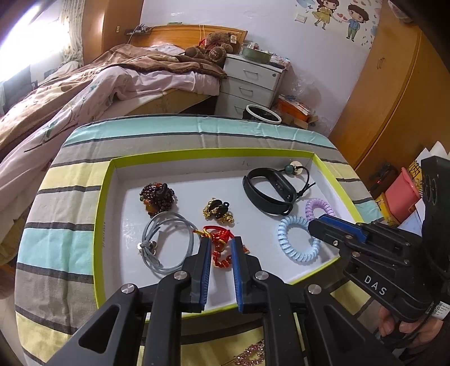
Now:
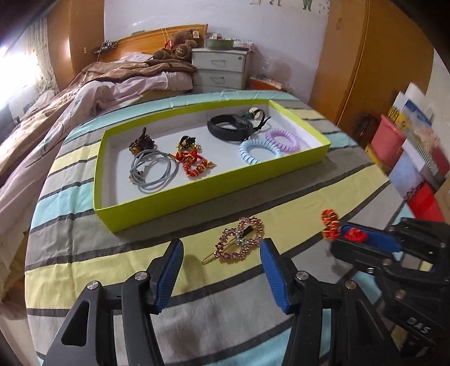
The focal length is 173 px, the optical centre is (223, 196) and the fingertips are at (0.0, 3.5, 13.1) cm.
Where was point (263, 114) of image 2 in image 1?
[308, 175]
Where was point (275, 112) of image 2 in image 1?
[316, 171]
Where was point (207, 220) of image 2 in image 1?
[225, 327]
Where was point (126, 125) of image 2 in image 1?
[141, 157]
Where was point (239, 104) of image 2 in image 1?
[282, 154]
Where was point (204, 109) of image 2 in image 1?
[242, 155]
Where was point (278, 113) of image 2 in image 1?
[320, 173]
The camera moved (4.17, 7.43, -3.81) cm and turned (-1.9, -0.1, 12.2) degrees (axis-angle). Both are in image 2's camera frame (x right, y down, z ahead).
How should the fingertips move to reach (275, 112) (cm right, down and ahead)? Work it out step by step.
Same point in image 1: (316, 171)
Lens distortion: too large to triangulate
Depth by eye ≈ 27.3 cm
Right of the camera ≈ 9.3 cm
Down from the camera ≈ -15.0 cm
Offset = (right, down, depth) − fingertips = (9.3, -15.0, 27.3) − (0.0, 3.5, 13.1) = (9.3, -18.5, 14.2) cm
Between the fingers? no
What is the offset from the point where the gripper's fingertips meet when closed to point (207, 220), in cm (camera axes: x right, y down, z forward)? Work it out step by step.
Same point in image 1: (225, 327)
Lens distortion: too large to triangulate
Depth by eye ≈ 15.1 cm
Right of the camera = (x − centre x) × depth / focal length = (207 − 223) × 15.1 / 173 = -1.4 cm
Down from the camera = (y − centre y) × depth / focal length = (220 − 196) × 15.1 / 173 = 2.1 cm
Offset = (right, down, depth) − fingertips = (-1.4, 2.1, 15.1) − (0.0, 3.5, 13.1) = (-1.4, -1.4, 2.0) cm
Between the fingers? no
